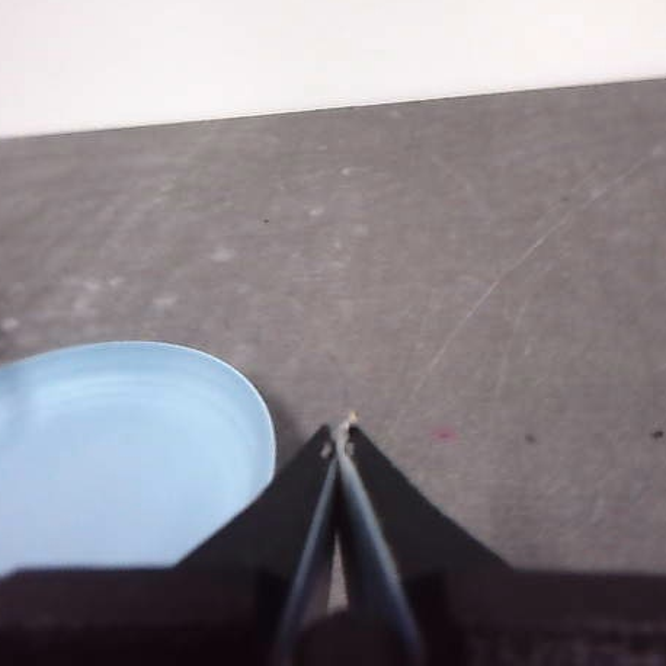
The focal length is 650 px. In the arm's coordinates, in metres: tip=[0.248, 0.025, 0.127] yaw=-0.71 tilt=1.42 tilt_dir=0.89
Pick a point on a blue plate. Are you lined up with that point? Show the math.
Blue plate: pixel (99, 454)
Where the gripper would land if lowered vertically: below the picture
Error right in the picture ≈ -0.128 m
Error up in the picture ≈ 0.135 m
Picture right, in the arm's axes = (cos(yaw), sin(yaw)) = (cos(-0.71), sin(-0.71)) = (0.758, -0.652)
Picture up, in the arm's axes = (-sin(yaw), cos(yaw)) = (0.652, 0.758)
Move = error right × picture right + error up × picture up = -0.128 × (0.758, -0.652) + 0.135 × (0.652, 0.758) = (-0.009, 0.186) m
New position = tip + move = (0.248, 0.025) + (-0.009, 0.186) = (0.239, 0.211) m
Distance to move = √((-0.009)² + 0.186²) = 0.186 m
Lined up (within 0.02 m)? 0.186 ≥ 0.02, so no
